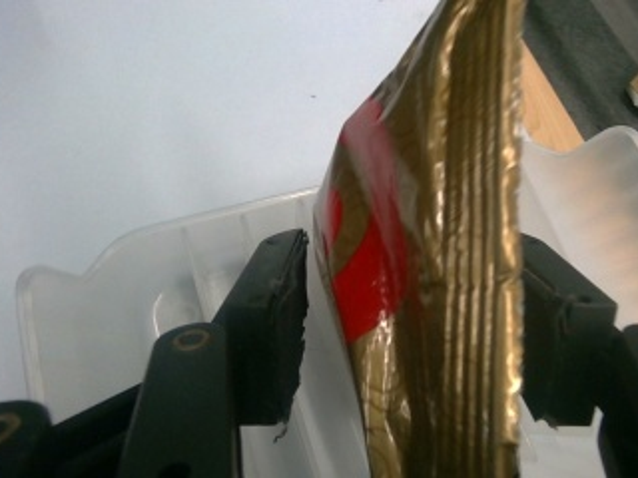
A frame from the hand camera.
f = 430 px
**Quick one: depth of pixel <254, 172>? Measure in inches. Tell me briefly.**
Pixel <254, 172> is at a depth of 10 inches.

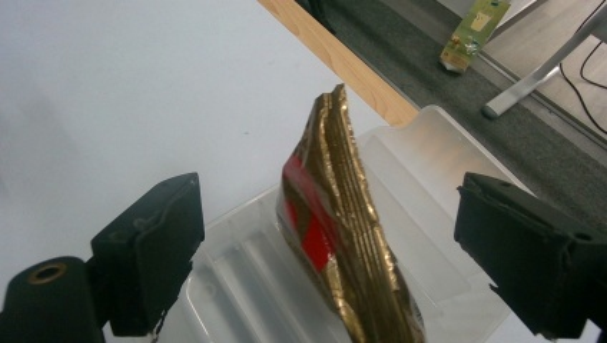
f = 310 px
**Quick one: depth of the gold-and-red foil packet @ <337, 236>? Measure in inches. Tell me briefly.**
The gold-and-red foil packet @ <337, 236> is at a depth of 3 inches.

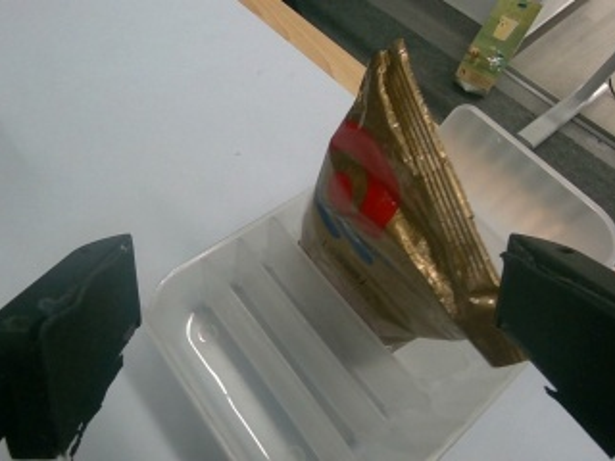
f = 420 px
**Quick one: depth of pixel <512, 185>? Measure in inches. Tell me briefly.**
Pixel <512, 185> is at a depth of 11 inches.

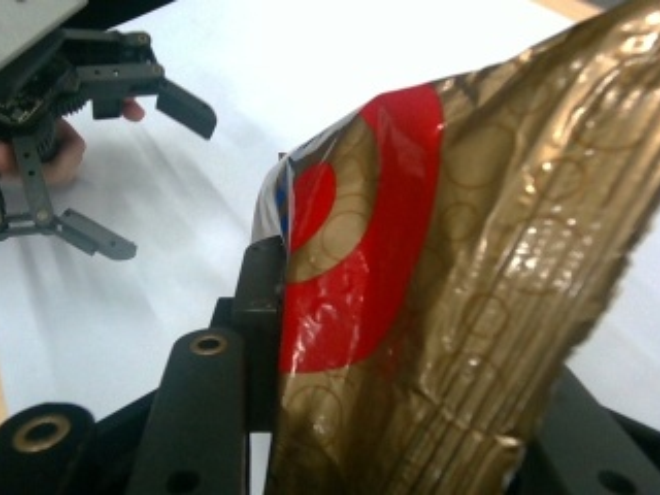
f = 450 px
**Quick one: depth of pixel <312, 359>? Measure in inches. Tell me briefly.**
Pixel <312, 359> is at a depth of 3 inches.

